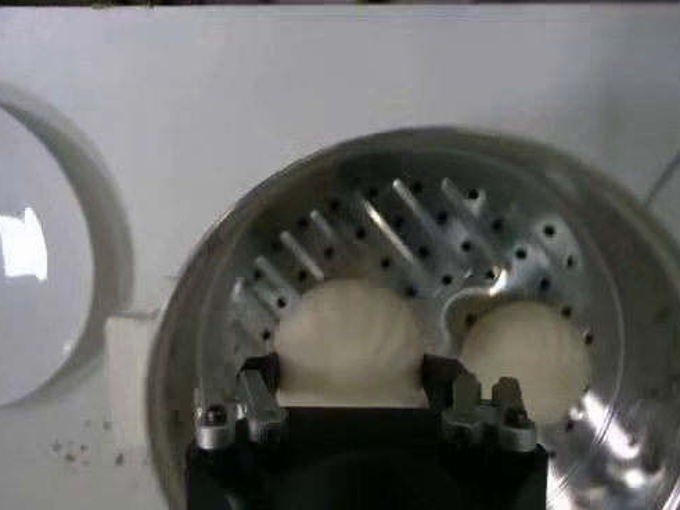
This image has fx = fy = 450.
* **pixel (7, 241) range from camera:** 38.7 centimetres.
* **pixel (245, 136) observed depth:** 36.4 centimetres.
* **pixel (85, 124) depth from viewpoint:** 36.8 centimetres.
* **pixel (202, 88) z distance from camera:** 36.0 centimetres.
* **camera depth of pixel (56, 369):** 39.7 centimetres.
